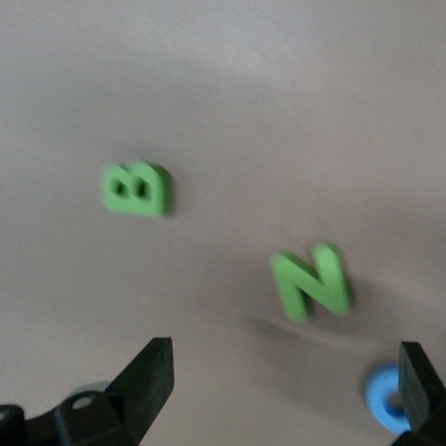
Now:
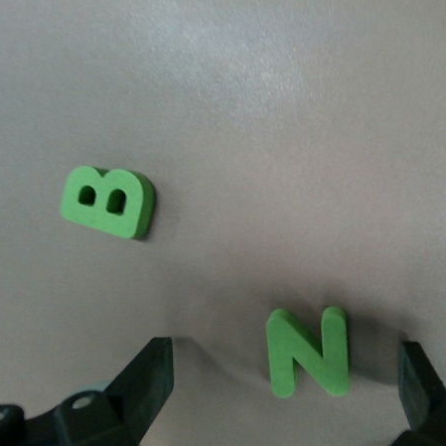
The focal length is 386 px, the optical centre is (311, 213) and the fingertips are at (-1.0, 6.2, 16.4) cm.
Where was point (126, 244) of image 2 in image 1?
[155, 222]
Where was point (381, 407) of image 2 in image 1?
[384, 322]
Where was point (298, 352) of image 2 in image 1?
[301, 282]
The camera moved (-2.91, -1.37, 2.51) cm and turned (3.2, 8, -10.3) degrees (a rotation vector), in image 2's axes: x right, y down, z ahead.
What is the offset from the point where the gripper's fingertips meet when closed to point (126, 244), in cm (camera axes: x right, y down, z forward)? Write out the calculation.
Same point in image 1: (155, 222)
Lens distortion: small
With the camera's turn undone = (155, 222) rotated by (-3.2, -8, 10.3) degrees = (87, 210)
Parallax in x = 87 - 126 = -39 px
Pixels from centre = 87 - 311 = -224 px
Depth = (focal length × move right - pixels from centre × move ahead) / parallax = (386 × (-2.91) - (-224) × 2.51) / (-39) = (-1123.26 - (-562.24)) / (-39) = -561.02 / (-39) = 14.4 cm
Right of the camera = (x - centre x) × depth / focal length = (126 - 311) × 14.4 / 386 = -6.9 cm
Down from the camera = (y - centre y) × depth / focal length = (244 - 213) × 14.4 / 386 = 1.2 cm
Offset = (right, down, depth) - fingertips = (-6.9, 1.2, 14.4) - (-1.0, 6.2, 16.4) = (-5.9, -5.0, -2.0) cm
Between the fingers? no
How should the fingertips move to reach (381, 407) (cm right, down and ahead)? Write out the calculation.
Same point in image 1: (384, 322)
Lens distortion: small
With the camera's turn undone = (384, 322) rotated by (-3.2, -8, 10.3) degrees = (308, 351)
Parallax in x = 308 - 381 = -73 px
Pixels from centre = 308 - 311 = -3 px
Depth = (focal length × move right - pixels from centre × move ahead) / parallax = (386 × (-2.91) - (-3) × 2.51) / (-73) = (-1123.26 - (-7.53)) / (-73) = -1115.73 / (-73) = 15.3 cm
Right of the camera = (x - centre x) × depth / focal length = (381 - 311) × 15.3 / 386 = 2.8 cm
Down from the camera = (y - centre y) × depth / focal length = (407 - 213) × 15.3 / 386 = 7.7 cm
Offset = (right, down, depth) - fingertips = (2.8, 7.7, 15.3) - (-1.0, 6.2, 16.4) = (3.8, 1.5, -1.1) cm
Between the fingers? maybe
